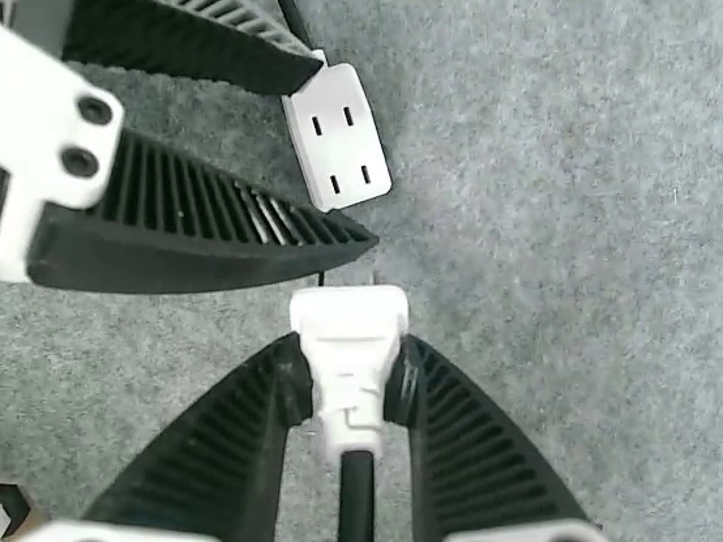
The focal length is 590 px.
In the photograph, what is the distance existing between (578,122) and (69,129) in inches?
8.26

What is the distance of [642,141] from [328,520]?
22.2cm

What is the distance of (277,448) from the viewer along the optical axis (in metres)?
0.106

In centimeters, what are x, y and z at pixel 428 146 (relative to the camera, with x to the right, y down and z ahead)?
(2.8, -5.1, 24.1)

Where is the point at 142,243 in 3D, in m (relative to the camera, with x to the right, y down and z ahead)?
(-0.041, -0.005, 0.112)

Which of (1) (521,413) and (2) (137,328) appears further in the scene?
(1) (521,413)

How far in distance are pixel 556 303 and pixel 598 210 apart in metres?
0.046

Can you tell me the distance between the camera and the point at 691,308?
0.925ft

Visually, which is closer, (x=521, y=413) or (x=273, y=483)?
(x=273, y=483)

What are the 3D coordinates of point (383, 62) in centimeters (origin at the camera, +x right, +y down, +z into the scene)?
(0.8, -8.2, 23.0)

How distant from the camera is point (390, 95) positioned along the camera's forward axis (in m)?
0.234

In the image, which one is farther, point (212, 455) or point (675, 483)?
point (675, 483)

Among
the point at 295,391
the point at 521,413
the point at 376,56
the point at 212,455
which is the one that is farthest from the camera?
the point at 521,413

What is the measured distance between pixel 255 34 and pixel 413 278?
4.84 inches

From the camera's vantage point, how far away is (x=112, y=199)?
0.370 feet

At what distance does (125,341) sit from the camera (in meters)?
0.238

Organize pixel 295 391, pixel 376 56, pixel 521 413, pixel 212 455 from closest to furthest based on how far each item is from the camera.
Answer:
pixel 212 455
pixel 295 391
pixel 376 56
pixel 521 413

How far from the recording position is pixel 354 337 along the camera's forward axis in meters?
0.131

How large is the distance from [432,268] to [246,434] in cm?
16.4

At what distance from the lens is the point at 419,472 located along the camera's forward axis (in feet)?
0.318

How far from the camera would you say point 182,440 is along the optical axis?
95mm

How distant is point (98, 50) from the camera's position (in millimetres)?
147

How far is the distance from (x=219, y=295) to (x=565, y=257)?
15.2cm
